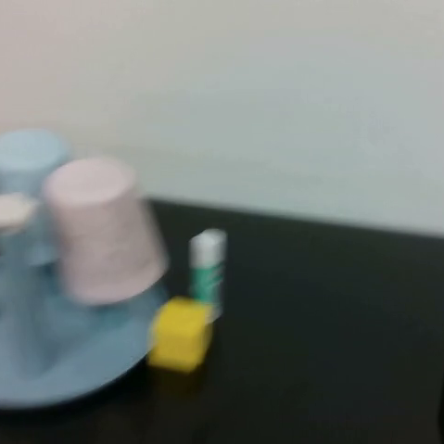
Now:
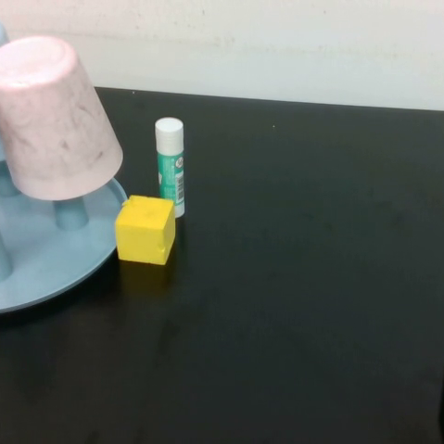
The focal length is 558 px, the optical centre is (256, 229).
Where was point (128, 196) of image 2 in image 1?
[165, 301]
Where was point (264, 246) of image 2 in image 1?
[291, 355]
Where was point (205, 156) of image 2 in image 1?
[238, 263]
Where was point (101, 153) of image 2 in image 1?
[146, 262]
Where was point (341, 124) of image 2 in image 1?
[368, 239]
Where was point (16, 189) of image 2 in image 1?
[58, 290]
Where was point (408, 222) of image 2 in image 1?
[433, 340]
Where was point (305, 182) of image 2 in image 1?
[332, 293]
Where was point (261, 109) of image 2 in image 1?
[293, 221]
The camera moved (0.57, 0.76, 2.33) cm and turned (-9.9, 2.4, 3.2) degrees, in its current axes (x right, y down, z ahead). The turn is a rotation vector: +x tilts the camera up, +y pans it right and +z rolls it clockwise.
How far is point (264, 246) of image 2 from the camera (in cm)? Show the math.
In image 1: (291, 355)
Lens distortion: small
Corrected for the turn = (291, 355) rotated by (9.9, -2.4, -3.2) degrees = (271, 255)
Parallax in y = 255 - 246 = 9 px, too small to triangulate
Depth ≈ 40.7 cm
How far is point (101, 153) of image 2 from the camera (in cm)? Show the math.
In image 1: (146, 262)
Lens distortion: small
Corrected for the turn = (146, 262) rotated by (9.9, -2.4, -3.2) degrees = (120, 172)
Parallax in x = 120 - 101 = 19 px
Pixels from centre = 120 - 256 = -136 px
Depth = (focal length × move right - pixels from centre × move ahead) / parallax = (558 × 0.57 - (-136) × 2.33) / 19 = (318.06 - (-316.88)) / 19 = 634.94 / 19 = 33.4 cm
